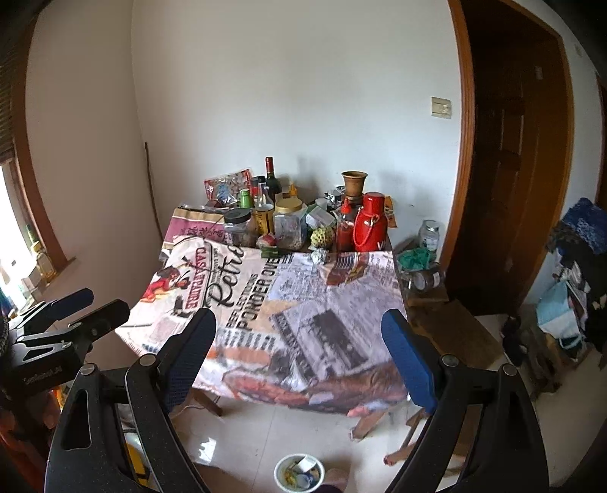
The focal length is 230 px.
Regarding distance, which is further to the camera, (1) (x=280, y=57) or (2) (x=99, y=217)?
(2) (x=99, y=217)

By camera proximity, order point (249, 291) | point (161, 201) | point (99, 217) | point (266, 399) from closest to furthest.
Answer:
point (266, 399) < point (249, 291) < point (99, 217) < point (161, 201)

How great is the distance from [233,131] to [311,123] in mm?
332

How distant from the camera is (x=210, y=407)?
836mm

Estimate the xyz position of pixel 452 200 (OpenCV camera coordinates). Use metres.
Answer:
(0.704, -0.230, 0.868)

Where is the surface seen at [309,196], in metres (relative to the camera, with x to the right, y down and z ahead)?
(0.053, -0.236, 0.990)

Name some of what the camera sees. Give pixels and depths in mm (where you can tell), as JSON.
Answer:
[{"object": "crumpled foil ball", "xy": [320, 257], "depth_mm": 683}, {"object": "red thermos", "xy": [371, 224], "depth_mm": 635}, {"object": "small green packet", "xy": [273, 251], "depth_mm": 736}, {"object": "small white bin", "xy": [299, 476]}, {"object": "dark door", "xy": [504, 151]}, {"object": "table", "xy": [341, 303], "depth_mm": 558}]

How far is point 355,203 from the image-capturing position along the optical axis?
70.9 cm

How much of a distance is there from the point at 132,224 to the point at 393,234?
1294 millimetres

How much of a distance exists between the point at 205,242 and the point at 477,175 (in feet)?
6.032

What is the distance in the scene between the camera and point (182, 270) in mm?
699

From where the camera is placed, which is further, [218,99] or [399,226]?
[399,226]

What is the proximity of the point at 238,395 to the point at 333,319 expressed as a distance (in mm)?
320

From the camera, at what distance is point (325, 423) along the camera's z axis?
859mm

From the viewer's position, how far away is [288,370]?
414mm

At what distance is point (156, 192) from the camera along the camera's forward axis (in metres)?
1.089

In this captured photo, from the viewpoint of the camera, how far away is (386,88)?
2.249ft

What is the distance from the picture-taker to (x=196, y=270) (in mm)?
707
